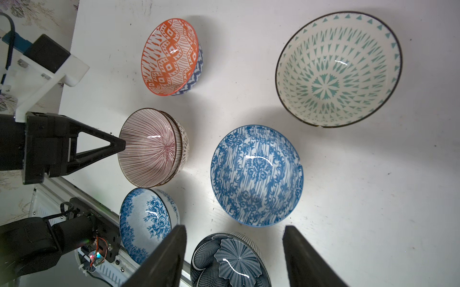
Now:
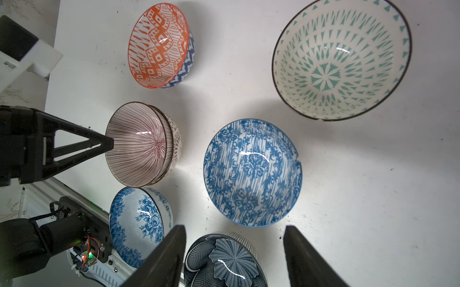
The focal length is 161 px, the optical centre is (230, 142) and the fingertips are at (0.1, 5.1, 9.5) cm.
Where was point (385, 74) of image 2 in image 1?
[379, 85]
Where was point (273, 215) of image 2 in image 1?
[276, 216]
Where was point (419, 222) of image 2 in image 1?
[416, 224]
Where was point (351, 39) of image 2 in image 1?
[349, 52]
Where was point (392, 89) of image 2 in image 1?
[385, 99]
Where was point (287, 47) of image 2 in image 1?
[289, 60]
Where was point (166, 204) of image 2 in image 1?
[173, 205]
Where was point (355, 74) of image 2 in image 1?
[353, 84]
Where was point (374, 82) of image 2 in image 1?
[369, 92]
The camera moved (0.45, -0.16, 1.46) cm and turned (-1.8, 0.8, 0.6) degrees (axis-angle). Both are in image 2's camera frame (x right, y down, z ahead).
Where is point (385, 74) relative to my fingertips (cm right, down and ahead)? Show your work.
In image 1: (379, 85)
Lens distortion: small
Without the rotation = (379, 85) rotated by (1.8, -0.8, -0.6) degrees = (376, 78)
Parallax in x = 376 - 385 = -9 px, too small to triangulate
Estimated depth: about 15.3 cm
Right of the camera: about 14.7 cm
Down from the camera: about -6.1 cm
From the fingertips = (right, down, depth) - fingertips = (14.7, -6.1, 15.3) - (0.1, 5.1, 9.5) = (14.6, -11.2, 5.8) cm
Would the fingertips close on that exact spot? no
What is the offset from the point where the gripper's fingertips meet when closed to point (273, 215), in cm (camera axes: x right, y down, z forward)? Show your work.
In image 1: (276, 216)
Lens distortion: small
Without the rotation = (276, 216) rotated by (1.8, -0.8, -0.6) degrees = (274, 209)
Parallax in y = 209 - 215 = -6 px, too small to triangulate
Estimated depth: about 18.1 cm
Right of the camera: about 4.8 cm
Down from the camera: about 7.7 cm
From the fingertips = (right, down, depth) - fingertips = (4.8, 7.7, 18.1) - (0.1, 5.1, 9.5) = (4.7, 2.6, 8.6) cm
Would the fingertips close on that exact spot? no
